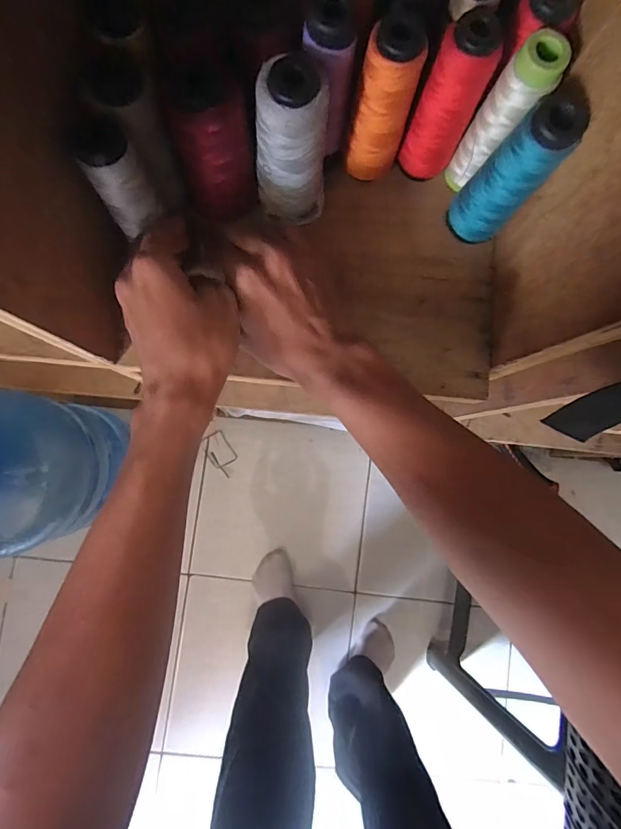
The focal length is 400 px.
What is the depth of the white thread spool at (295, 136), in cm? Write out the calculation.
Opposite edges: (291, 53), (291, 221)
Actual size ≈ 12.0 cm
Apparent size = 221 − 53 = 168 px
Distance = focal length × actual size ÷ apparent size = 400 × 12.0 ÷ 168 = 28.6 cm
